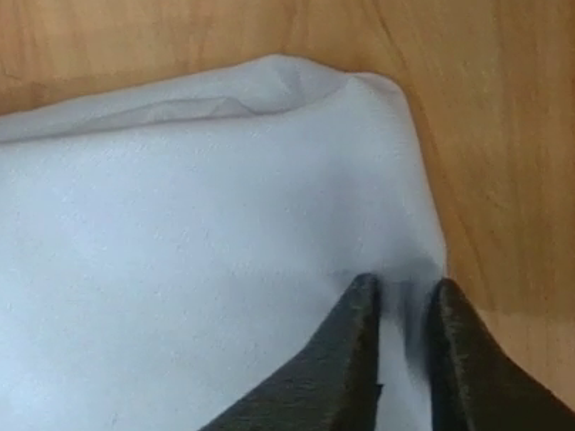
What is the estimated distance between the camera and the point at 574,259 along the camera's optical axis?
0.14 m

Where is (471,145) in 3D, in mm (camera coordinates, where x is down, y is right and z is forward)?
(-11, 29, 142)

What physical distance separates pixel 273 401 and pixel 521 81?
0.216 feet

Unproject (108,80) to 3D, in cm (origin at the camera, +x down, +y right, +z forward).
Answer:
(-2.4, -3.0, 16.5)

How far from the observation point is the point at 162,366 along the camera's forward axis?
16.7cm

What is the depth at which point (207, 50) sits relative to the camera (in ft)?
0.51

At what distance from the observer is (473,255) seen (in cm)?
14.9

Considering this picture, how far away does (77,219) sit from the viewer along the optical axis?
0.16 metres

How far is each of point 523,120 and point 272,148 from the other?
0.04m

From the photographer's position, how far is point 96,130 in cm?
15.5

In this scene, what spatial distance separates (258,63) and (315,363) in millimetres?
60

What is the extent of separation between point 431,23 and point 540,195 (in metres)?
0.03

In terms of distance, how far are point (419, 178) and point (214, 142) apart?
0.03 m

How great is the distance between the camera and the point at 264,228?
148mm

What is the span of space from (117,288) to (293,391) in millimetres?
70

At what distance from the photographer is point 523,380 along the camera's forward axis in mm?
100

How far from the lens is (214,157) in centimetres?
14.5

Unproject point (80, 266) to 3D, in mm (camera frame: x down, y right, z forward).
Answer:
(9, -34, 163)
